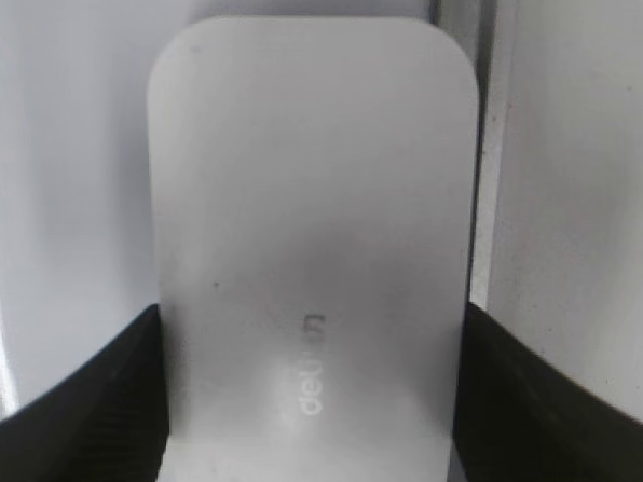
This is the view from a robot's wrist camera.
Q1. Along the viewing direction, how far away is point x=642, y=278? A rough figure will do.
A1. 6 inches.

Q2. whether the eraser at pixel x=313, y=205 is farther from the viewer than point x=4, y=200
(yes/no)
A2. No.

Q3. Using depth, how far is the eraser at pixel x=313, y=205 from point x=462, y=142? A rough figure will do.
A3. 1 inch.

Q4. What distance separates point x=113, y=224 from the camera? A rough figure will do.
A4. 5 inches.

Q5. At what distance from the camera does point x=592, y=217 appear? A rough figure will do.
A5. 6 inches.

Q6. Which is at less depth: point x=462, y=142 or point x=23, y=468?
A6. Point x=23, y=468.

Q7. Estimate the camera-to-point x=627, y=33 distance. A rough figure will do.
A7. 5 inches.

